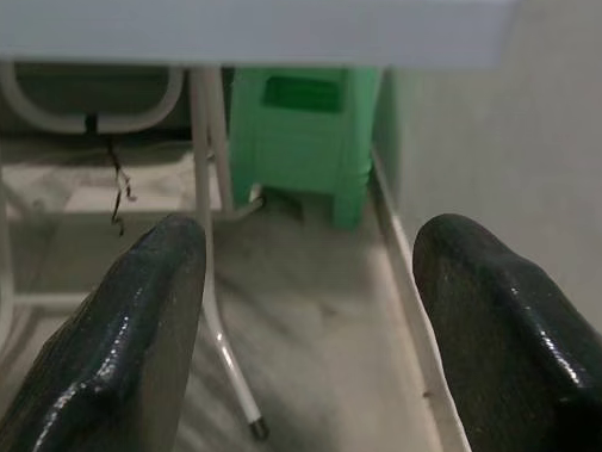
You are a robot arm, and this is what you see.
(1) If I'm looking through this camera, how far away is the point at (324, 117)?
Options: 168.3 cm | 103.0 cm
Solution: 103.0 cm
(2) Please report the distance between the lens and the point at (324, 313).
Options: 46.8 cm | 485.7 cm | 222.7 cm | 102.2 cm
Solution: 102.2 cm
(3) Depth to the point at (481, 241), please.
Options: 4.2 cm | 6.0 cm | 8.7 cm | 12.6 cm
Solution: 8.7 cm
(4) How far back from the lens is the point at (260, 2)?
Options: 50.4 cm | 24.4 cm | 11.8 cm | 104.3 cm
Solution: 24.4 cm
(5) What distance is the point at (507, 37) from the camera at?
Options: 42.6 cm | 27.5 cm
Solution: 27.5 cm
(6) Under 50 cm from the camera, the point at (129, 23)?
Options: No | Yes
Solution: Yes
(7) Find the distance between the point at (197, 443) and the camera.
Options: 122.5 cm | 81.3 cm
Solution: 81.3 cm
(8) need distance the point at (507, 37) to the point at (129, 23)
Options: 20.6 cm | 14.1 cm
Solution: 20.6 cm
